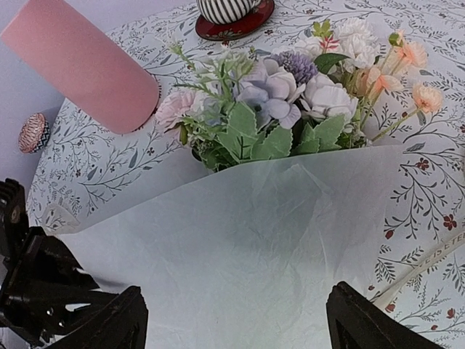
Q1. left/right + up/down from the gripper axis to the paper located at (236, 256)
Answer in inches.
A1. right 0.1, down 2.8

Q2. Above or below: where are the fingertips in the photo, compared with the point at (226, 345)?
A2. Above.

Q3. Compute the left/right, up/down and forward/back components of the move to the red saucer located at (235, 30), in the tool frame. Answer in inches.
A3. right 0.1, up 5.9, forward 16.0

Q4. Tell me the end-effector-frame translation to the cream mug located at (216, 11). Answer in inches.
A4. left 1.1, up 7.2, forward 15.1

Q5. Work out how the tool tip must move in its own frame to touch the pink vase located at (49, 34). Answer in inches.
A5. left 8.8, up 5.9, forward 7.7

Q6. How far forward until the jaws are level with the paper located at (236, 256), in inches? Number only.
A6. 3.9

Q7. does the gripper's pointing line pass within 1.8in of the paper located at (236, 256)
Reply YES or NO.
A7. NO.

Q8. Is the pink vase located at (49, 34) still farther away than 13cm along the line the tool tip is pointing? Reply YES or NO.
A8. YES.

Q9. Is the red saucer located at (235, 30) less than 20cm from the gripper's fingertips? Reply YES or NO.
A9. NO.

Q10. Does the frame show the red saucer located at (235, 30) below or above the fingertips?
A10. Above.

